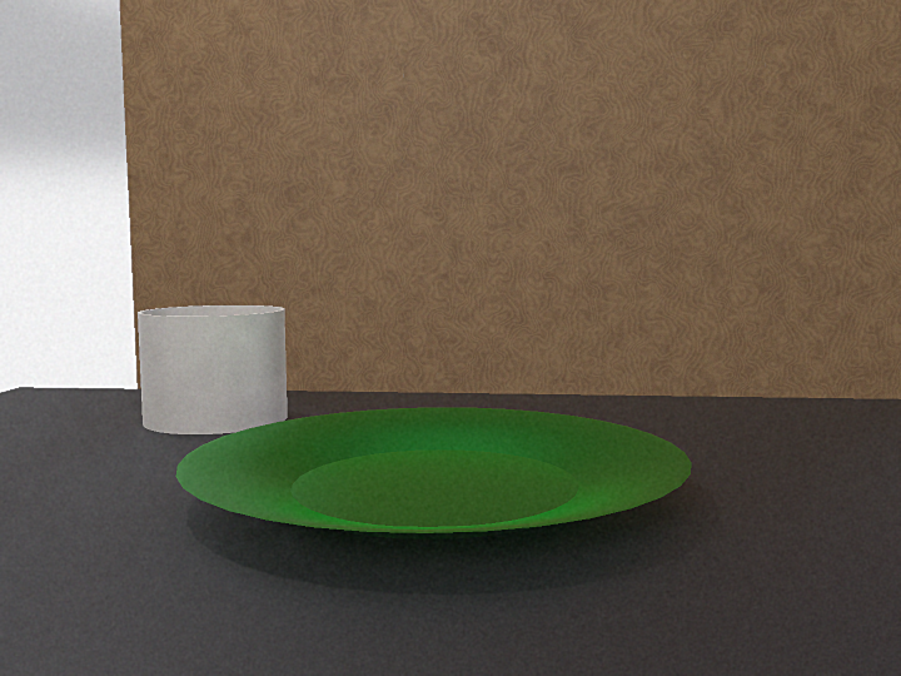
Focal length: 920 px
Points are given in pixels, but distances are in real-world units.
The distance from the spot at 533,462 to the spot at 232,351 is 21 centimeters.
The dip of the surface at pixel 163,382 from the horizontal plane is 90°.
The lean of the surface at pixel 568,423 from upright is 75°.
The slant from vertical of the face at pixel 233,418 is 0°.
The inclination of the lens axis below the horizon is 6°.
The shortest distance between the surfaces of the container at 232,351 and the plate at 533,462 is 7 centimeters.
